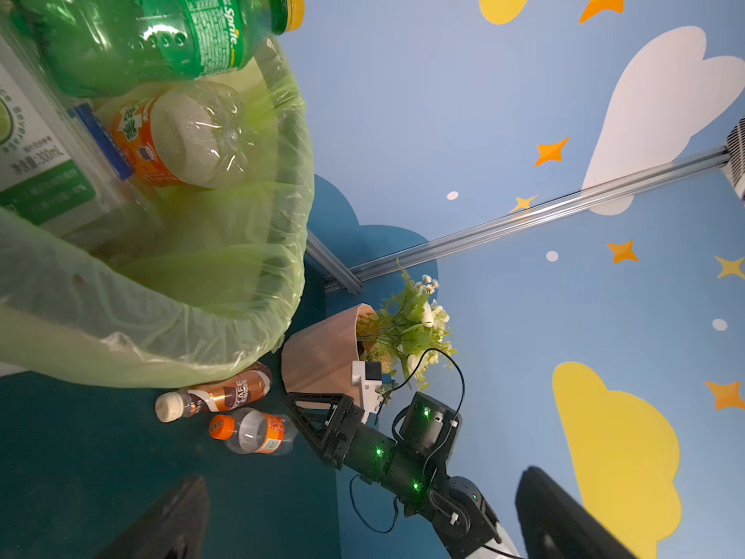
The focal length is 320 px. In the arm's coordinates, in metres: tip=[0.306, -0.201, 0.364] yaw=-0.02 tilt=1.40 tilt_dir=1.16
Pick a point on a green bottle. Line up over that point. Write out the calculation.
Green bottle: at (119, 34)
Going straight down, the gripper lands: left of the image
Gap right in the image ≈ -0.097 m (measured parallel to the ground, though from here the point appears right of the landing spot)
Gap up in the image ≈ 0.175 m
Image right, in the arm's axes = (cos(yaw), sin(yaw)) = (cos(-0.02), sin(-0.02)) = (1.000, -0.020)
Image up, in the arm's axes = (-sin(yaw), cos(yaw)) = (0.020, 1.000)
Move = gap right × image right + gap up × image up = -0.097 × (1.000, -0.020) + 0.175 × (0.020, 1.000) = (-0.093, 0.177) m
Target = tip + move = (0.306, -0.201) + (-0.093, 0.177) = (0.213, -0.024) m
Length of the move = √((-0.093)² + 0.177²) = 0.200 m
Lined up already (within 0.02 m)? 0.200 ≥ 0.02, so no
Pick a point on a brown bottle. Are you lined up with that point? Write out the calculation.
Brown bottle: at (222, 396)
Going straight down, the gripper lands: left of the image
Gap right in the image ≈ 0.217 m
Gap up in the image ≈ 0.155 m
Image right, in the arm's axes = (cos(yaw), sin(yaw)) = (cos(-0.02), sin(-0.02)) = (1.000, -0.020)
Image up, in the arm's axes = (-sin(yaw), cos(yaw)) = (0.020, 1.000)
Move = gap right × image right + gap up × image up = 0.217 × (1.000, -0.020) + 0.155 × (0.020, 1.000) = (0.220, 0.151) m
Target = tip + move = (0.306, -0.201) + (0.220, 0.151) = (0.526, -0.050) m
Length of the move = √(0.220² + 0.151²) = 0.267 m
Lined up (within 0.02 m)? 0.267 ≥ 0.02, so no
